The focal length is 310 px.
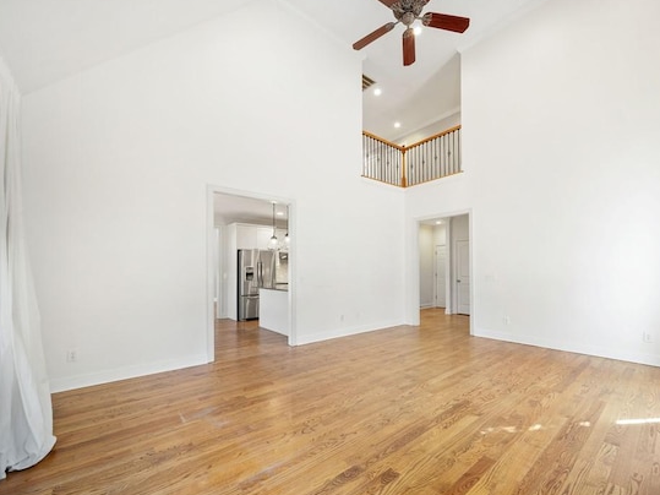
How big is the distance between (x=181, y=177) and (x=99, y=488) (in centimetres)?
318

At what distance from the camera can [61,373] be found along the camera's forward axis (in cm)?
329

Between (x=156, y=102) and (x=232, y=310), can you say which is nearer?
(x=156, y=102)

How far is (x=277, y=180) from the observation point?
484 cm

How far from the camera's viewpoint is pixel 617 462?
1859mm

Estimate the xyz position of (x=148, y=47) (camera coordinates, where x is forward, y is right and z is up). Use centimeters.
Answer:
(382, -219, 244)

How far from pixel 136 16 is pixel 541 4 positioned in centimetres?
584

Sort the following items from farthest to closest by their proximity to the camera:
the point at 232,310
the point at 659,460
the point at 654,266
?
the point at 232,310
the point at 654,266
the point at 659,460

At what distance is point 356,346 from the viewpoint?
4.85 metres

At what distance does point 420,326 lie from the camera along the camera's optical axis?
6.33 meters

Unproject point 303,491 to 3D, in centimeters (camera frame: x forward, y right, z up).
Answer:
(172, -14, -134)

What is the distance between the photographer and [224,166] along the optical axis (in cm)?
435

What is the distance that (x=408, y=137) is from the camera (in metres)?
9.56

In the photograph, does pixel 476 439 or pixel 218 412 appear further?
pixel 218 412

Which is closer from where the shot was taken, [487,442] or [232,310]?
[487,442]

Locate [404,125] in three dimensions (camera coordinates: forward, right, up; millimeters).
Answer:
(9052, 2265, 3657)

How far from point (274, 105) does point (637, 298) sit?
5750mm

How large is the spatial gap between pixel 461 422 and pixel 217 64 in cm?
511

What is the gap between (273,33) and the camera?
16.2 feet

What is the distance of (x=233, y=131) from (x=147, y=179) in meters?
1.34

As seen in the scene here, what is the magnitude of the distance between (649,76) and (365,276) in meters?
4.93

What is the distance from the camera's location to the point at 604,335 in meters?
4.02

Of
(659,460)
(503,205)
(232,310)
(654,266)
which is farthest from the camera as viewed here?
(232,310)
